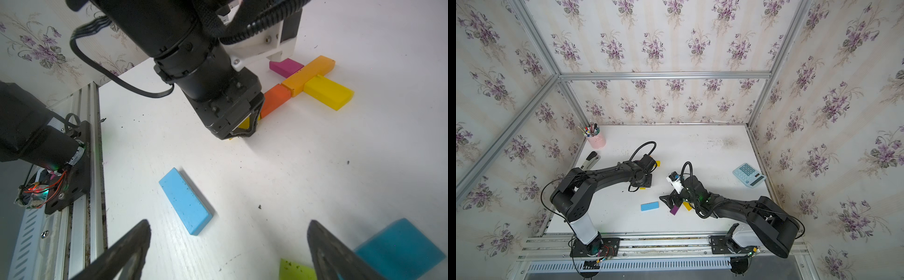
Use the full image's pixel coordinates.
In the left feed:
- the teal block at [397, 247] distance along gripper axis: 17 mm.
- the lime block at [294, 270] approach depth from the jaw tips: 12 mm.
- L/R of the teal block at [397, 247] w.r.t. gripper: Right.
